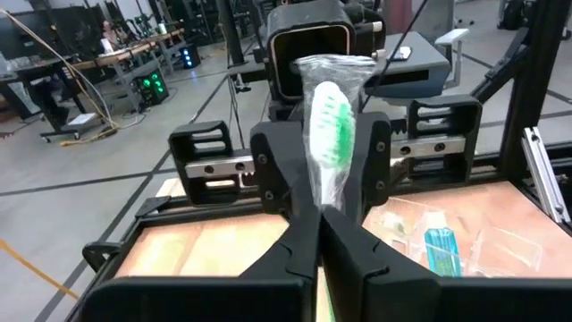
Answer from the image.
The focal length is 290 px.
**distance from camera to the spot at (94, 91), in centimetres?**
It's 398.1cm away.

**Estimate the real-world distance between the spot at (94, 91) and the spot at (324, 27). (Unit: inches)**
About 188.0in apart.

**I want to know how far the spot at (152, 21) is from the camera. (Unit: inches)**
Approximately 198.4in.

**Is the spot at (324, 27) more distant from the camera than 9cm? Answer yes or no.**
Yes

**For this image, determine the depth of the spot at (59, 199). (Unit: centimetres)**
About 251.8cm.

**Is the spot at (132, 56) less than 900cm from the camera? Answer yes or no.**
Yes

